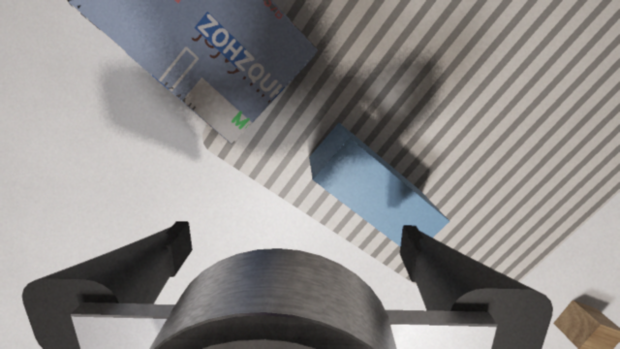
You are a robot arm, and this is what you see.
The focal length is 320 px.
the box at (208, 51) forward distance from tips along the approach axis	3.8cm
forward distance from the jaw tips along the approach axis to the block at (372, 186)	2.7cm
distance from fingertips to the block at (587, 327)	25.3cm
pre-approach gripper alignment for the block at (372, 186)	4.0cm to the right, then 1.7cm up
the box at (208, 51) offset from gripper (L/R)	4.6cm to the left
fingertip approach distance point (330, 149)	3.8cm
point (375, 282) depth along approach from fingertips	7.3cm
